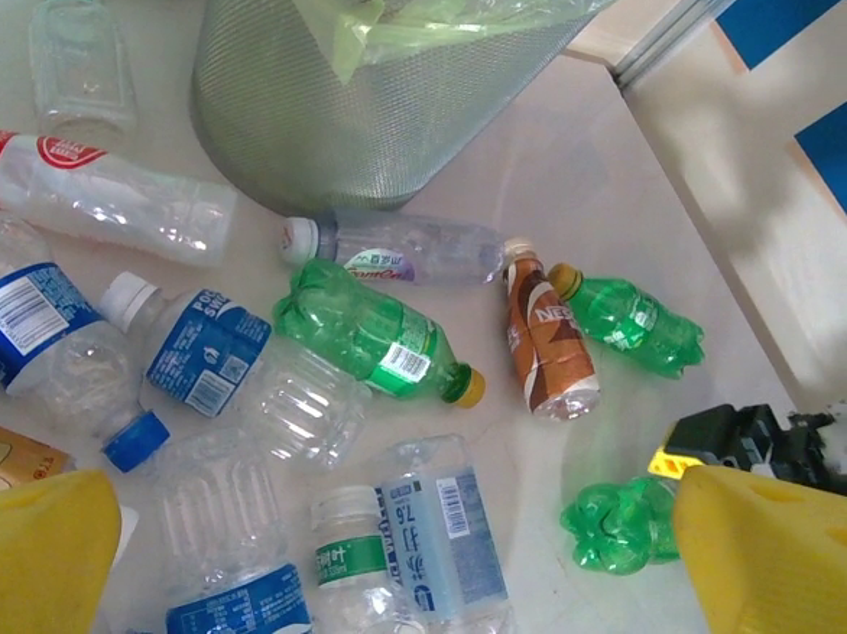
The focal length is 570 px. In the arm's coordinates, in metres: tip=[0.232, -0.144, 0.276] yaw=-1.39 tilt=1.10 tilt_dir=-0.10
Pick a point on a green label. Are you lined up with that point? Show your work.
Green label: at (360, 555)
Spot straight below the gripper: (161, 600)
Error right in the image ≈ 0.098 m
Error up in the image ≈ 0.025 m
Image right, in the arm's axes = (cos(yaw), sin(yaw)) = (cos(-1.39), sin(-1.39)) = (0.180, -0.984)
Image up, in the arm's axes = (-sin(yaw), cos(yaw)) = (0.984, 0.180)
Move = error right * image right + error up * image up = 0.098 * (0.180, -0.984) + 0.025 * (0.984, 0.180) = (0.042, -0.092) m
Target = tip + move = (0.232, -0.144) + (0.042, -0.092) = (0.274, -0.236) m
Distance to move = sqrt(0.042^2 + (-0.092)^2) = 0.101 m
Lined up (within 0.02 m)? 0.101 >= 0.02, so no
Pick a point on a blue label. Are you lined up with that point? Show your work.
Blue label: at (13, 319)
Spot straight below the gripper: (161, 600)
Error right in the image ≈ -0.095 m
Error up in the image ≈ 0.113 m
Image right, in the arm's axes = (cos(yaw), sin(yaw)) = (cos(-1.39), sin(-1.39)) = (0.180, -0.984)
Image up, in the arm's axes = (-sin(yaw), cos(yaw)) = (0.984, 0.180)
Move = error right * image right + error up * image up = -0.095 * (0.180, -0.984) + 0.113 * (0.984, 0.180) = (0.094, 0.114) m
Target = tip + move = (0.232, -0.144) + (0.094, 0.114) = (0.326, -0.030) m
Distance to move = sqrt(0.094^2 + 0.114^2) = 0.148 m
Lined up (within 0.02 m)? 0.148 >= 0.02, so no
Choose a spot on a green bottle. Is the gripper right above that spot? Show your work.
Green bottle: at (357, 327)
Spot straight below the gripper: (161, 600)
Error right in the image ≈ 0.085 m
Error up in the image ≈ 0.154 m
Image right, in the arm's axes = (cos(yaw), sin(yaw)) = (cos(-1.39), sin(-1.39)) = (0.180, -0.984)
Image up, in the arm's axes = (-sin(yaw), cos(yaw)) = (0.984, 0.180)
Move = error right * image right + error up * image up = 0.085 * (0.180, -0.984) + 0.154 * (0.984, 0.180) = (0.167, -0.056) m
Target = tip + move = (0.232, -0.144) + (0.167, -0.056) = (0.399, -0.200) m
Distance to move = sqrt(0.167^2 + (-0.056)^2) = 0.176 m
Lined up (within 0.02 m)? 0.176 >= 0.02, so no
